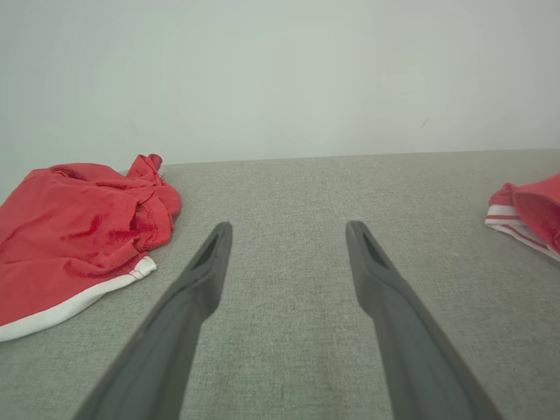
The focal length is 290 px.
range to the spot at (109, 346): 18.5 centimetres
the spot at (148, 284) depth: 22.6 centimetres
the spot at (130, 278) camera depth: 22.3 centimetres
measured depth of the spot at (458, 342): 16.8 centimetres
lens-to-spot at (208, 350) distance: 17.8 centimetres
the spot at (347, 38) distance from viewpoint: 49.3 centimetres
line length the spot at (458, 342) to the spot at (130, 278): 23.9 centimetres
the spot at (382, 104) camera range: 54.7 centimetres
